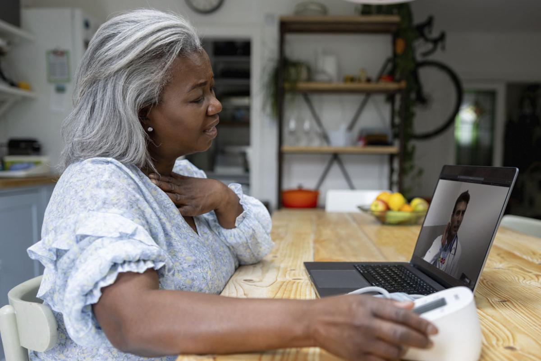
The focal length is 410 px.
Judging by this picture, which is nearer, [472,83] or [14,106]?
[14,106]

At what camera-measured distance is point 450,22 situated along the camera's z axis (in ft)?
15.0

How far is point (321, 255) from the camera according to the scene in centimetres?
116

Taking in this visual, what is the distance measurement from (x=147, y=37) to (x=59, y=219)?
35 cm

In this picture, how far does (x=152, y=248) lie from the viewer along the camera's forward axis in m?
0.59

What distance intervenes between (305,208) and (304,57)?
5.13 ft

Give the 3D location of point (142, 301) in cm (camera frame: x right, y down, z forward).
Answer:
(-16, 15, 52)

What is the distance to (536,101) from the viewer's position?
6.03m

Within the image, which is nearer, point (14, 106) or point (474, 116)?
point (14, 106)

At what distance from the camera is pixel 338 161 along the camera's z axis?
382 cm

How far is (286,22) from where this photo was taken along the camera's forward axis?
3.44m

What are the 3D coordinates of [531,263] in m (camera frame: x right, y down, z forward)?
(0.68, 0.22, 1.07)

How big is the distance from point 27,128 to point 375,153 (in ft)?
9.85

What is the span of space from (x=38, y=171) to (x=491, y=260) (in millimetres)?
2758

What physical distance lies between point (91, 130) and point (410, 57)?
3.21 meters

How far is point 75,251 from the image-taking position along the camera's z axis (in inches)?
22.9

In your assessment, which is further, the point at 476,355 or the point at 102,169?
the point at 102,169

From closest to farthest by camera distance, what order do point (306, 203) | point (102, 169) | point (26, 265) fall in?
point (102, 169) → point (26, 265) → point (306, 203)

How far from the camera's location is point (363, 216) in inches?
81.0

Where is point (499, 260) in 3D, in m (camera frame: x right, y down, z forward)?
(0.61, 0.21, 1.10)

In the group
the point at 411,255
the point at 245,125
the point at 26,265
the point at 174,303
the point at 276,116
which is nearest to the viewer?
the point at 174,303

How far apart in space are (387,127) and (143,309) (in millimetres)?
3423

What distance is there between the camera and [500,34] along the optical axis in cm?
491
